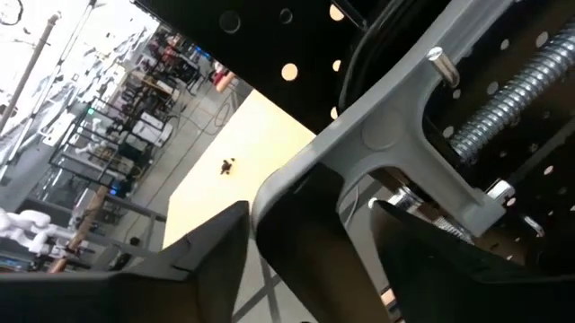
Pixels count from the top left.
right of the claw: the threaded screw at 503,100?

Yes.

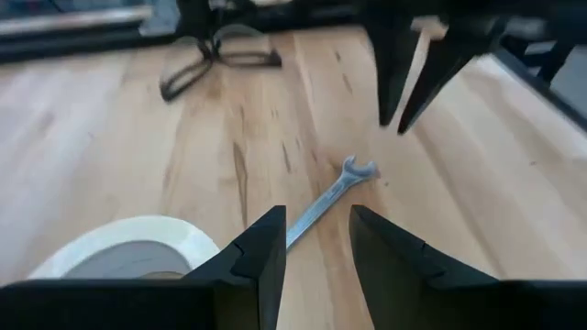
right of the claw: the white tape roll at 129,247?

No.

